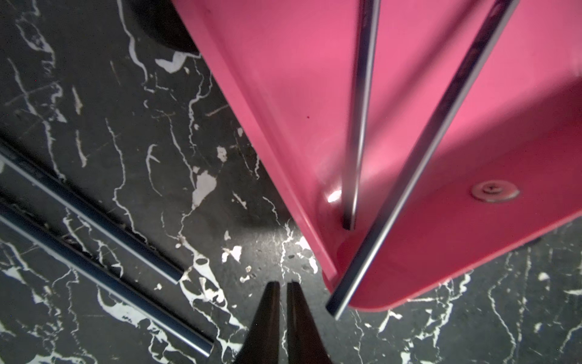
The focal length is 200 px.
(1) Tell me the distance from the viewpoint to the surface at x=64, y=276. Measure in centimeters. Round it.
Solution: ~13 cm
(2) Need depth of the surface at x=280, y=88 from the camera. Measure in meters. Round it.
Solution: ~0.10 m
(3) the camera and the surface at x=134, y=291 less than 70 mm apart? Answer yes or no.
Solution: no
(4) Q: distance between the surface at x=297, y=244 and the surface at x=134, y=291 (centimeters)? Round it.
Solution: ~11 cm
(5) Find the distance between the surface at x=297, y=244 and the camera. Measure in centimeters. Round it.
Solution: ~13 cm
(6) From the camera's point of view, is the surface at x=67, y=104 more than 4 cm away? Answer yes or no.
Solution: yes
